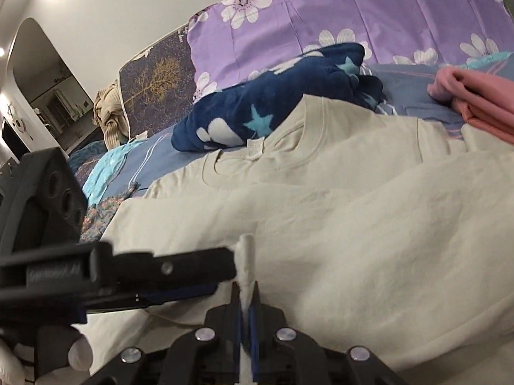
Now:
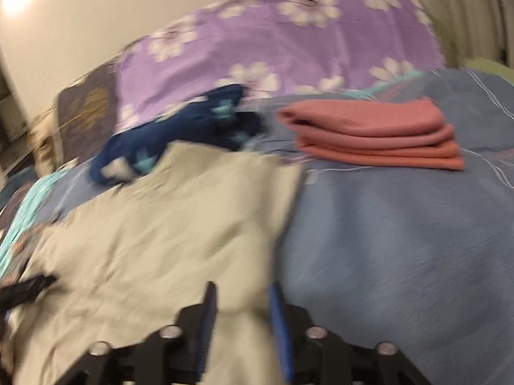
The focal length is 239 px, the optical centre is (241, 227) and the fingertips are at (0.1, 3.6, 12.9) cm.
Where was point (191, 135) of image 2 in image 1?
[321, 91]
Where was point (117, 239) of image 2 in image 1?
[228, 213]
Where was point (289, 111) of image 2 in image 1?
[457, 74]
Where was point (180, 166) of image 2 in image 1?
[317, 126]
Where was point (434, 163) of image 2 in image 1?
out of view
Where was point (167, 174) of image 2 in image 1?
[298, 134]
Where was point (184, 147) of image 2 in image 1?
[322, 101]
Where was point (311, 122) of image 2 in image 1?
[478, 91]
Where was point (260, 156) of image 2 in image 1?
[423, 122]
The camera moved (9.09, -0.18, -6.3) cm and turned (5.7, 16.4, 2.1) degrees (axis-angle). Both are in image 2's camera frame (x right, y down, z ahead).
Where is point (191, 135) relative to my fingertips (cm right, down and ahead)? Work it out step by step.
In image 1: (321, 91)
Lens distortion: too large to triangulate
Estimated depth ≈ 31.3 cm
Right of the camera ≈ -7.0 cm
Down from the camera ≈ -13.0 cm
From the fingertips = (right, down, depth) - fingertips = (-7.0, -13.0, 31.3) - (0.1, 3.6, 12.9) = (-7.1, -16.6, 18.4) cm
If I closed now, would that point be between the fingertips? no
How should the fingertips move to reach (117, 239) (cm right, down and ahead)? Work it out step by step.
In image 1: (228, 213)
Lens distortion: too large to triangulate
Estimated depth ≈ 26.4 cm
Right of the camera ≈ -15.2 cm
Down from the camera ≈ 1.5 cm
From the fingertips = (right, down, depth) - fingertips = (-15.2, 1.5, 26.4) - (0.1, 3.6, 12.9) = (-15.3, -2.1, 13.5) cm
If I closed now, would that point be between the fingertips? no
